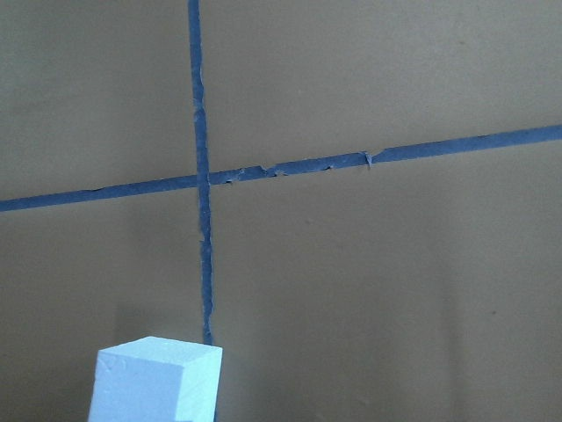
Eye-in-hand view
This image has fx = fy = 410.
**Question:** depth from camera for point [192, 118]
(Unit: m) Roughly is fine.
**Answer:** 0.33 meters, roughly.

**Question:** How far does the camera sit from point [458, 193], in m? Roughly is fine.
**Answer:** 0.28 meters, roughly.

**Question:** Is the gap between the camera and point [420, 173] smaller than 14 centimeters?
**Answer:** no

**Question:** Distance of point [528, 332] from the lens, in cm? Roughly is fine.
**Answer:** About 26 centimeters from the camera.

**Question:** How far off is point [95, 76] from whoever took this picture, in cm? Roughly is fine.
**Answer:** Roughly 35 centimeters.

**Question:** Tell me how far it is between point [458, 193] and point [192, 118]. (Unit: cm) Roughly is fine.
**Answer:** Best guess: 21 centimeters.

